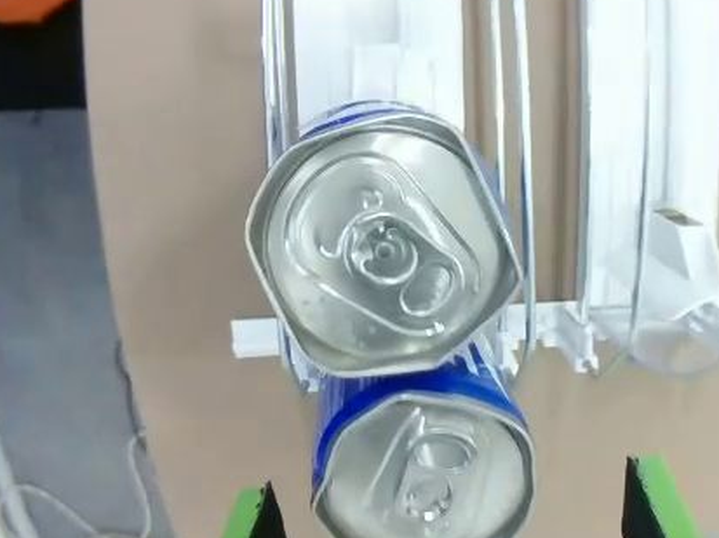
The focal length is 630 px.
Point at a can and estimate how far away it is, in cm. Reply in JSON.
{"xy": [380, 244], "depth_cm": 11.7}
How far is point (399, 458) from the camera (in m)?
0.13
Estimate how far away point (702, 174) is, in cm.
25.9
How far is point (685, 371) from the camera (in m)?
0.30
